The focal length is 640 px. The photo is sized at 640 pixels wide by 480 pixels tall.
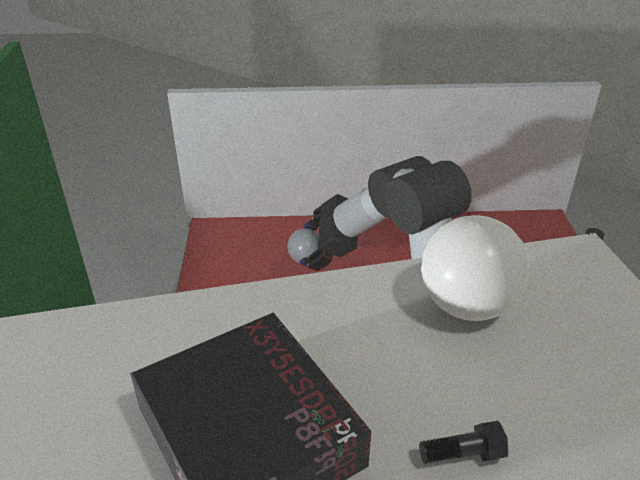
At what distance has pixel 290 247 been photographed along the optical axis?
46.22 inches

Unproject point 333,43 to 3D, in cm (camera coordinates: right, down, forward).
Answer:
(7.4, -107.2, 349.0)

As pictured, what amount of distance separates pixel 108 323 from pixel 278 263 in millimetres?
1003

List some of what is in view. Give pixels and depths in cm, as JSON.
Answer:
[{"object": "box", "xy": [250, 410], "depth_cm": 27.3}]

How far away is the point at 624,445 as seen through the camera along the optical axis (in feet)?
0.954

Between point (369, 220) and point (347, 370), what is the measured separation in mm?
715

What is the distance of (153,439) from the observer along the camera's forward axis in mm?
293

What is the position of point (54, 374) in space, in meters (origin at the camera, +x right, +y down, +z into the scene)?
(-0.134, 0.068, 0.324)

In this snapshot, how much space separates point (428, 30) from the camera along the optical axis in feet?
10.295

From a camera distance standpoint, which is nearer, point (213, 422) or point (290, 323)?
point (213, 422)

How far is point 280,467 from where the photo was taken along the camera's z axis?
25.1cm

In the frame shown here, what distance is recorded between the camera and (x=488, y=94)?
1.328 metres

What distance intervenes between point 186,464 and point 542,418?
0.544ft

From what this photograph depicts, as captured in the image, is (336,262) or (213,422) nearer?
(213,422)

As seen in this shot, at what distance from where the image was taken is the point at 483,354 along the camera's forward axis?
0.335 meters

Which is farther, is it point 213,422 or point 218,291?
point 218,291

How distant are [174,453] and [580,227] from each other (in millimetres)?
2740

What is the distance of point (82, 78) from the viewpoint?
3.974 meters
